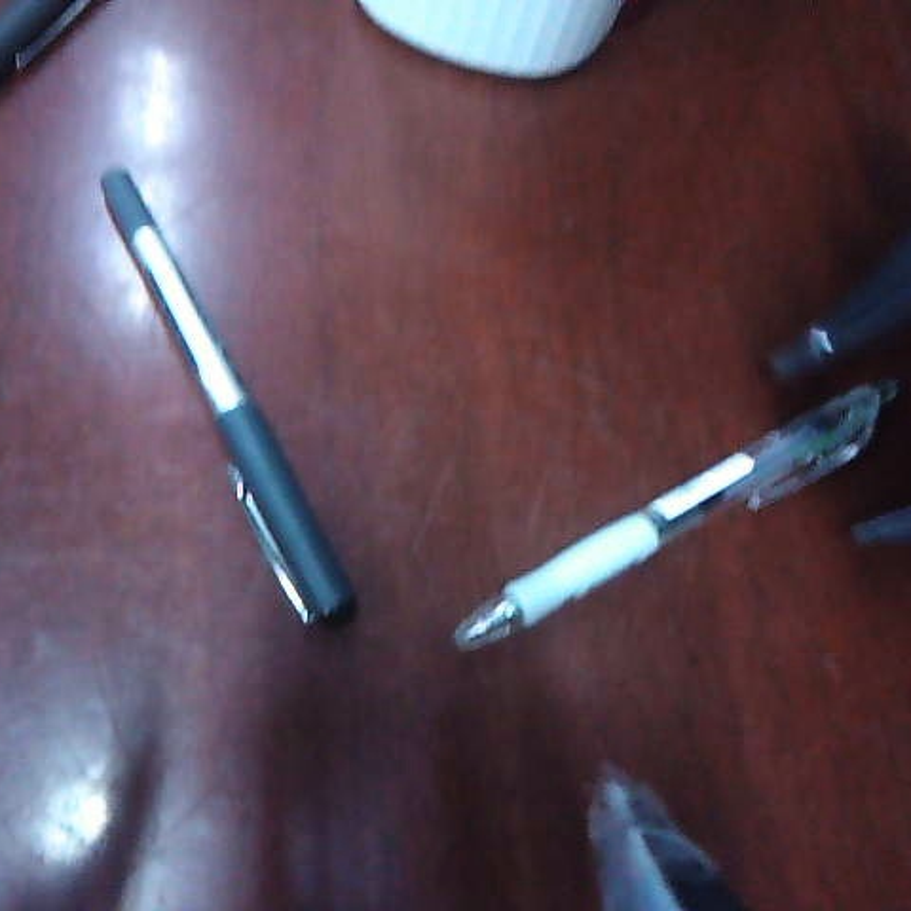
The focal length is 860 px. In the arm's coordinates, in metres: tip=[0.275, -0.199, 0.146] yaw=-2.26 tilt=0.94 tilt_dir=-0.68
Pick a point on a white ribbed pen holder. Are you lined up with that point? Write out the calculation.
White ribbed pen holder: at (530, 38)
Where the gripper would land if lowered vertically: (302, 828)
Error right in the image ~ 0.057 m
Error up in the image ~ 0.214 m
Image right, in the arm's axes = (cos(yaw), sin(yaw)) = (cos(-2.26), sin(-2.26)) = (-0.636, -0.772)
Image up, in the arm's axes = (-sin(yaw), cos(yaw)) = (0.772, -0.636)
Move = error right * image right + error up * image up = 0.057 * (-0.636, -0.772) + 0.214 * (0.772, -0.636) = (0.129, -0.180) m
Goal = tip + move = (0.275, -0.199) + (0.129, -0.180) = (0.404, -0.379) m
Distance to move = sqrt(0.129**2 + (-0.180)**2) = 0.221 m
Lined up (within 0.02 m)? 0.221 >= 0.02, so no
